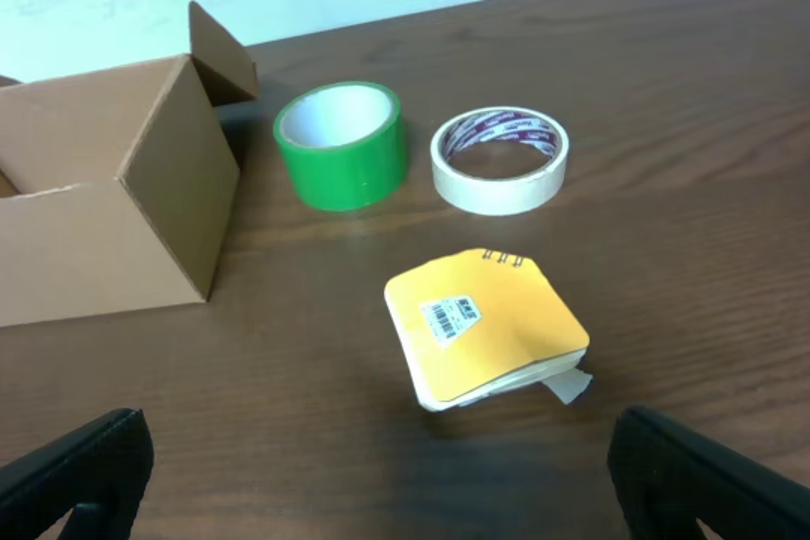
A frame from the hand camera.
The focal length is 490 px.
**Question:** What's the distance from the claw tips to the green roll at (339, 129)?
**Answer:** Approximately 309 millimetres.

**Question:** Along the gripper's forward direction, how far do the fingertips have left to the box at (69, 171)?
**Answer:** 299 millimetres more.

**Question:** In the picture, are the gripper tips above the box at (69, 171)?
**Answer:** No.

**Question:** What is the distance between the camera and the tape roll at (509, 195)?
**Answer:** It's 301 millimetres away.

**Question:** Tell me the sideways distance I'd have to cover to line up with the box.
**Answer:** Should be 241 millimetres to the left.

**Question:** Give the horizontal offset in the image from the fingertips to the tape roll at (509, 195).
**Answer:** From here, 80 millimetres to the right.

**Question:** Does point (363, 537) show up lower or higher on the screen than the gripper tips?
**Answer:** In the picture, point (363, 537) appears lower than the gripper tips.

